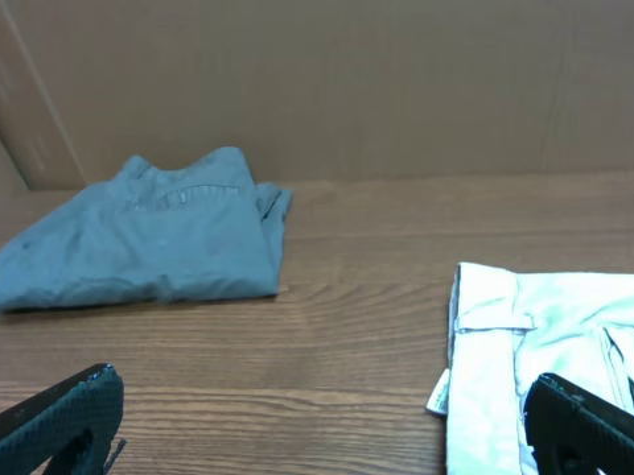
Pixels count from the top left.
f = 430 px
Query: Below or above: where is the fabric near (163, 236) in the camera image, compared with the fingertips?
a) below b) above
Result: b) above
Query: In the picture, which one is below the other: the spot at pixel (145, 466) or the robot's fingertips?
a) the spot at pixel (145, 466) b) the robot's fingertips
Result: a) the spot at pixel (145, 466)
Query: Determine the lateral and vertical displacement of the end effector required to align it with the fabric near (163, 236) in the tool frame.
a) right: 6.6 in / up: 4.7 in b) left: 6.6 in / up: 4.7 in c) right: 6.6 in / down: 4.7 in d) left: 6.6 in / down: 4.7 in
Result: d) left: 6.6 in / down: 4.7 in
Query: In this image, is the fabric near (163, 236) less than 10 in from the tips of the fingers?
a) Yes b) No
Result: b) No
